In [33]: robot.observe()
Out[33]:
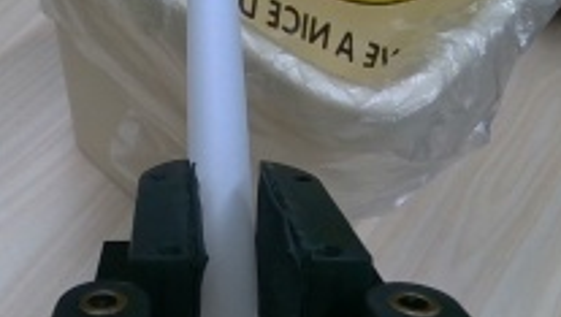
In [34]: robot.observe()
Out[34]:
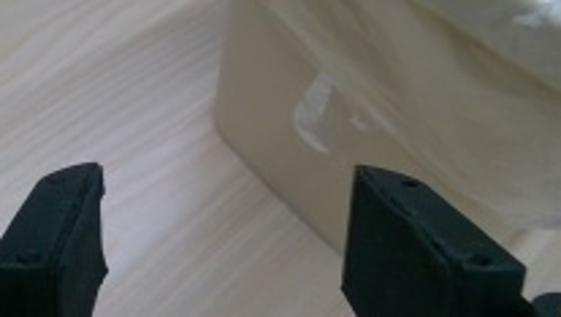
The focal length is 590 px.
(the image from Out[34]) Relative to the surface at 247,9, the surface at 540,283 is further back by 5 centimetres.
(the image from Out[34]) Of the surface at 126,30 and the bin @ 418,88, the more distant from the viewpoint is the surface at 126,30.
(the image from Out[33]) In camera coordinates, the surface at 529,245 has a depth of 33 centimetres.
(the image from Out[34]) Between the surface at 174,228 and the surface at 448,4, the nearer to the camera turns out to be the surface at 448,4.
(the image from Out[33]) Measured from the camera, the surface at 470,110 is 18 centimetres away.
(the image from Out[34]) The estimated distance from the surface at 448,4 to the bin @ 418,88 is 3 centimetres.
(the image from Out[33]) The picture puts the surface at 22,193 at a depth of 28 centimetres.
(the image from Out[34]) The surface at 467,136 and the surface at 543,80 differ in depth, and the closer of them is the surface at 543,80.
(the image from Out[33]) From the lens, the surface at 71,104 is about 27 centimetres away.
